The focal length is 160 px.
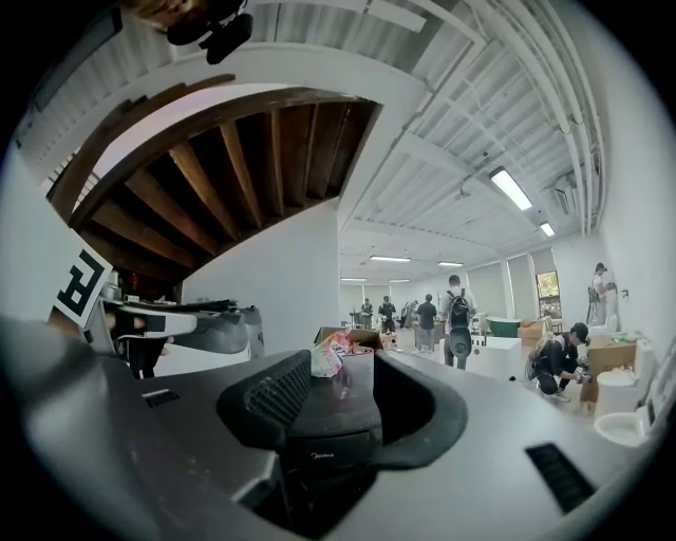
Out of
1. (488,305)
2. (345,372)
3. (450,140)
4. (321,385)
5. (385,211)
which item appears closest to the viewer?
(321,385)

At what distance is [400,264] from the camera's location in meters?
4.810

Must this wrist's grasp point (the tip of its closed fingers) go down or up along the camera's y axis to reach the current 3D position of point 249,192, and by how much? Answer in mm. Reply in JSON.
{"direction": "up", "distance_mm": 704}

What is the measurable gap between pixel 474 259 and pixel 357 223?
4.655 metres

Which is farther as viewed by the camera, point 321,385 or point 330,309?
point 330,309

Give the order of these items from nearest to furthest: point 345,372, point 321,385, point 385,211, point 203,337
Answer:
point 203,337, point 321,385, point 345,372, point 385,211

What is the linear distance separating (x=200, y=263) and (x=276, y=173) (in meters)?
1.286

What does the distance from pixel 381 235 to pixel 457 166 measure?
1.977 meters

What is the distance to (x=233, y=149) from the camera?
2.350ft

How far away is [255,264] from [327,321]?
105.5 cm

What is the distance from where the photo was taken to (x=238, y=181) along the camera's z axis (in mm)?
920

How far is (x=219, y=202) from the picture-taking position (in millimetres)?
1048

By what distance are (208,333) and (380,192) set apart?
7.601 ft

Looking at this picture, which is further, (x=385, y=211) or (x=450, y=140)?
(x=385, y=211)

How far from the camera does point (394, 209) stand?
8.087 feet

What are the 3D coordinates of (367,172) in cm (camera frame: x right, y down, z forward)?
(25.6, -98.3, 143.9)

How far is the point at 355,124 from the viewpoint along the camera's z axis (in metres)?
1.060

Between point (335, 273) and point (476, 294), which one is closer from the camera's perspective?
point (335, 273)

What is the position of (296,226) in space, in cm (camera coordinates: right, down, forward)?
(-53.9, -53.1, 183.2)

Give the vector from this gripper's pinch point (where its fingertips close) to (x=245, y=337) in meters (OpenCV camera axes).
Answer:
(-0.379, 0.215, 0.454)

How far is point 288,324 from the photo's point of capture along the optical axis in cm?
169.3

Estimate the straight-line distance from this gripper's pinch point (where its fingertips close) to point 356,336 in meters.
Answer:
1.372

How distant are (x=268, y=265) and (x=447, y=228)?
135.37 inches

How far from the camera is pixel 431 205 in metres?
2.224

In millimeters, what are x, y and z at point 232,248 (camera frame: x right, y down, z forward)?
(-1198, -246, 1559)

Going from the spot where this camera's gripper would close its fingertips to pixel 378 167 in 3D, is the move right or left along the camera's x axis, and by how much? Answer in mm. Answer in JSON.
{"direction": "right", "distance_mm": 366}

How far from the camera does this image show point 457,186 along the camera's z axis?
4.887ft
